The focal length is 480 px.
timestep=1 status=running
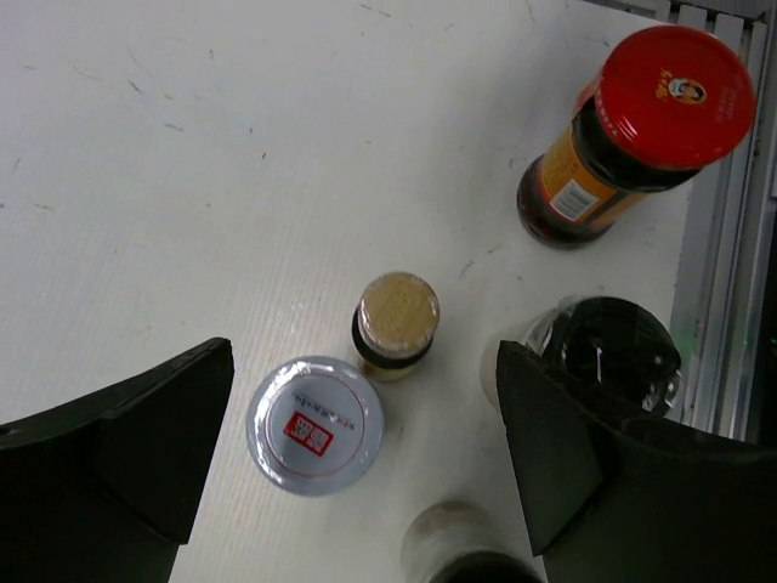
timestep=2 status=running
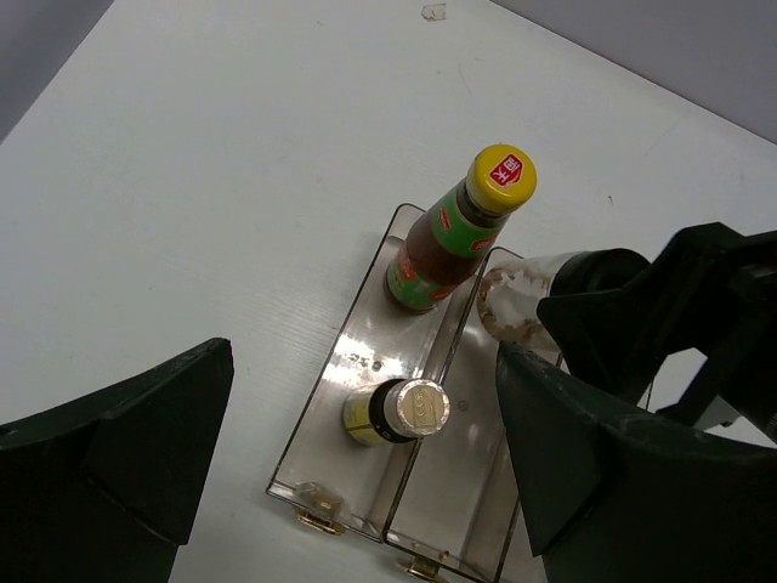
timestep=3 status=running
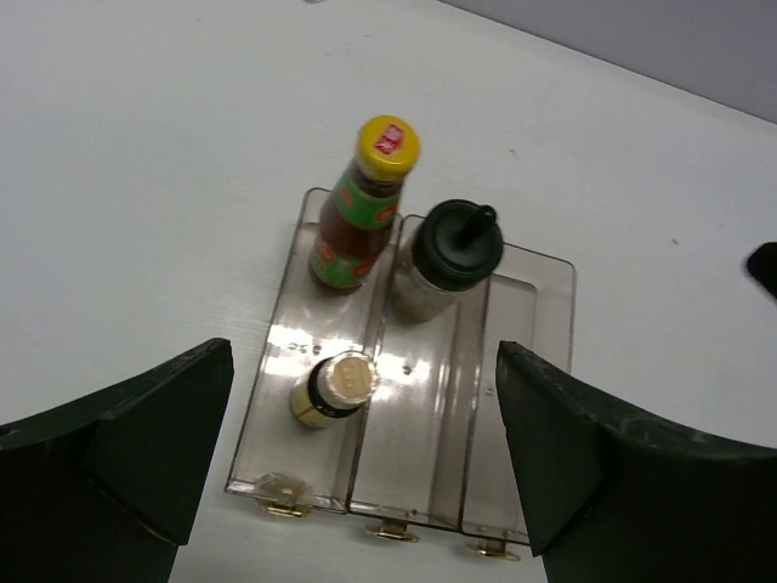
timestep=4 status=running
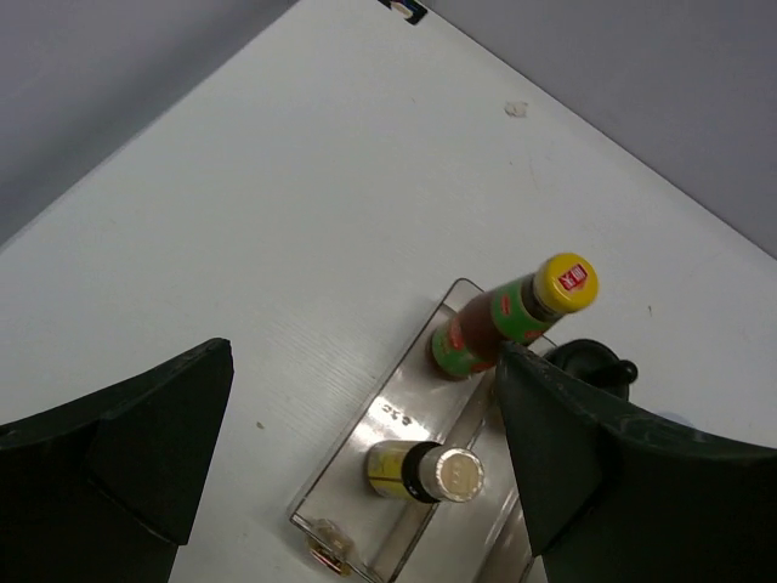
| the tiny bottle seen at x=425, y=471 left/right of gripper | Right |
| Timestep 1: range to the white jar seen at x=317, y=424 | 210 mm |
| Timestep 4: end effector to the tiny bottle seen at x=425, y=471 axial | 10 mm |
